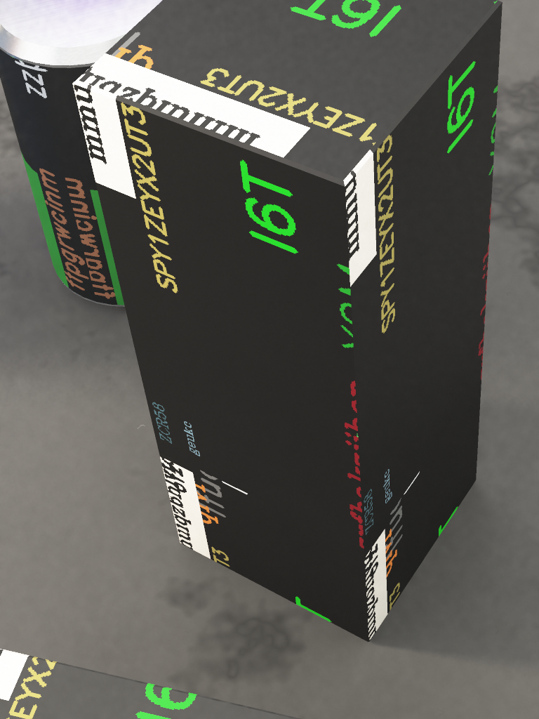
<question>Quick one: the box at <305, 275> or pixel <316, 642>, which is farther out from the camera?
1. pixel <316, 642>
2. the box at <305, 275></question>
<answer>1</answer>
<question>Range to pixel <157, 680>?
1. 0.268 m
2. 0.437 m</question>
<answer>2</answer>
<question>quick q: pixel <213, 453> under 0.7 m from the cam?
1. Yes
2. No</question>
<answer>1</answer>
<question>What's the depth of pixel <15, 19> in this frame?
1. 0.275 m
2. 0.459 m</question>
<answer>2</answer>
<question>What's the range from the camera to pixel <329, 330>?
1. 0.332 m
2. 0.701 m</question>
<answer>1</answer>
